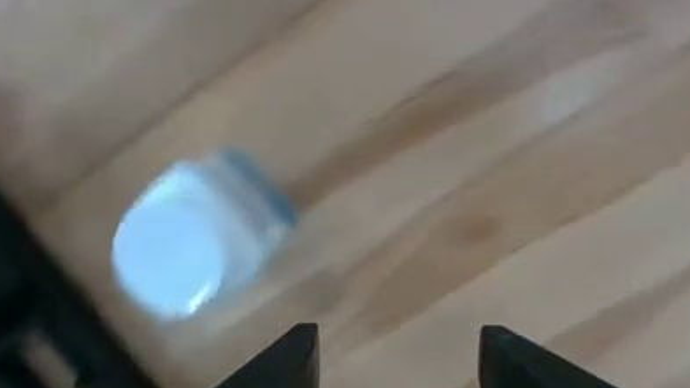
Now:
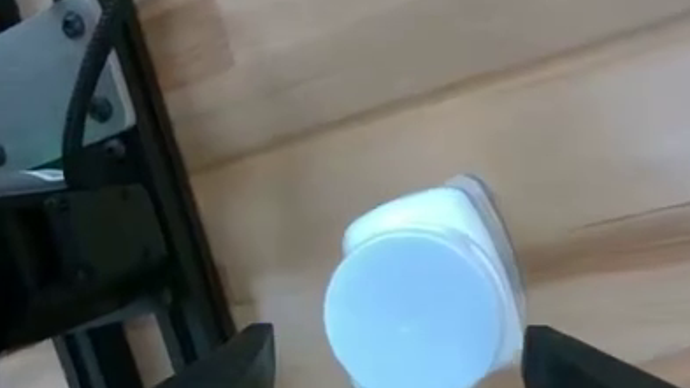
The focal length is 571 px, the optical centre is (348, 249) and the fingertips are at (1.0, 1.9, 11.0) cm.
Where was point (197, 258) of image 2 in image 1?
[55, 277]
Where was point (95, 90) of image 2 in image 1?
out of view
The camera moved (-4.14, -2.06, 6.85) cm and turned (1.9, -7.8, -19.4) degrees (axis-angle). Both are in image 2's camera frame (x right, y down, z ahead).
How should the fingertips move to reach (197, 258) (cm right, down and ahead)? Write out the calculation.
Same point in image 1: (55, 277)
Lens distortion: small
Corrected for the turn = (55, 277) rotated by (-1.9, 7.8, 19.4) degrees = (150, 213)
Shift in x = 150 - 197 = -47 px
Pixels from centre = 150 - 348 = -198 px
Depth = (focal length · move right - pixels from centre · move ahead) / shift = (571 · (-4.14) - (-198) · 6.85) / (-47) = (-2363.94 - (-1356.3)) / (-47) = -1007.64 / (-47) = 21.4 cm
Right of the camera = (x - centre x) · depth / focal length = (197 - 348) · 21.4 / 571 = -5.7 cm
Down from the camera = (y - centre y) · depth / focal length = (258 - 249) · 21.4 / 571 = 0.3 cm
Offset = (right, down, depth) - fingertips = (-5.7, 0.3, 21.4) - (1.0, 1.9, 11.0) = (-6.7, -1.6, 10.4) cm
Is that point where the fingertips would close? no
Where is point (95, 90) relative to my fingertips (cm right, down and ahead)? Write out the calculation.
Same point in image 1: out of view, so can't triangulate
Estimated depth ≈ 18.7 cm
Right of the camera = (x - centre x) · depth / focal length = (95 - 348) · 18.7 / 571 = -8.3 cm
Down from the camera = (y - centre y) · depth / focal length = (90 - 249) · 18.7 / 571 = -5.2 cm
Offset = (right, down, depth) - fingertips = (-8.3, -5.2, 18.7) - (1.0, 1.9, 11.0) = (-9.3, -7.1, 7.7) cm
Is that point where the fingertips would close? no
